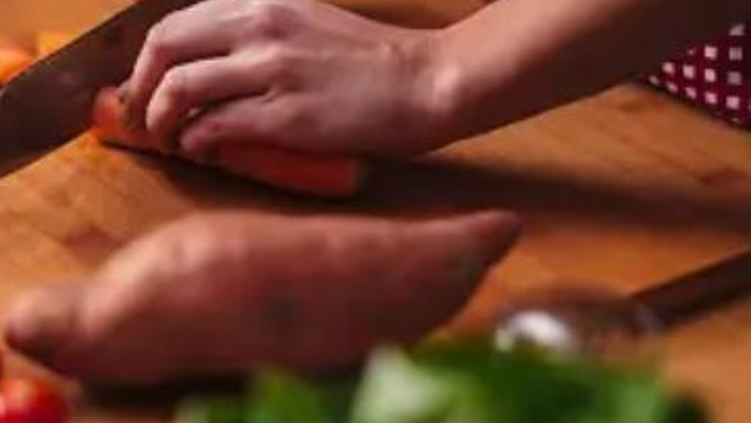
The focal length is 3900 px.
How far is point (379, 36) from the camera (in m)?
1.70
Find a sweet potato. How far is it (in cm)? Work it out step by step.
Pixel: (259, 296)
Edges: (9, 338), (512, 242)
Size in pixels = sqrt((512 - 9)^2 + (338 - 242)^2) = 512 px
True size ≈ 19.8 cm
Distance = focal length * true size / size in pixels = 3900 * 19.8 / 512 = 150.8 cm
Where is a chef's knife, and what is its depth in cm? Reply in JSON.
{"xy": [80, 76], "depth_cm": 172.5}
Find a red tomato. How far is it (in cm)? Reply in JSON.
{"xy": [23, 409], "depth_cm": 148.0}
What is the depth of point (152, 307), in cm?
150.2
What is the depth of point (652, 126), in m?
1.78
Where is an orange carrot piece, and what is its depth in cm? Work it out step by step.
Pixel: (246, 157)
Edges: (94, 119), (363, 184)
Size in pixels = sqrt((363 - 94)^2 + (184 - 119)^2) = 277 px
True size ≈ 12.0 cm
Distance = focal length * true size / size in pixels = 3900 * 12.0 / 277 = 169.0 cm
